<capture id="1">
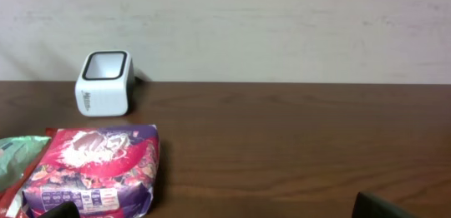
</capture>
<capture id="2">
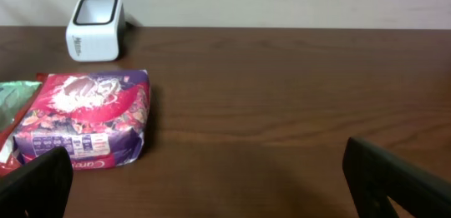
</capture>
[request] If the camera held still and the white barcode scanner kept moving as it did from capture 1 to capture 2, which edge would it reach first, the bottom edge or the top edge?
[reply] The top edge.
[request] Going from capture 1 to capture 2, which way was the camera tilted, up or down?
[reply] Down.
